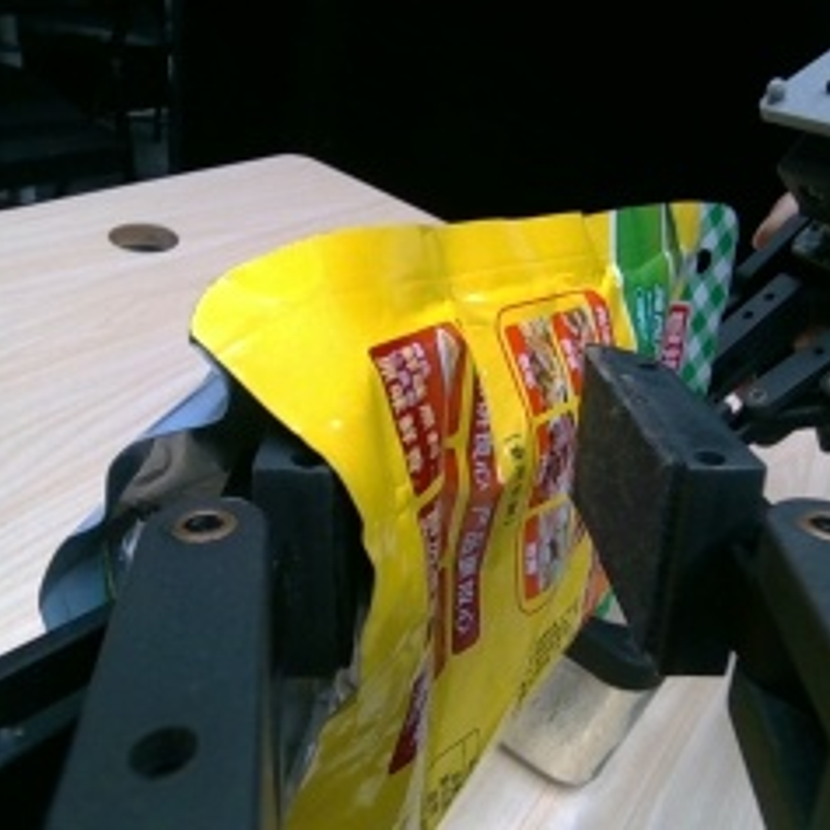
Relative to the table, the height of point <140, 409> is 0 cm.
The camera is 27 cm above the table.
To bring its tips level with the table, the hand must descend 20 cm.
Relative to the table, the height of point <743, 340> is 16 cm.
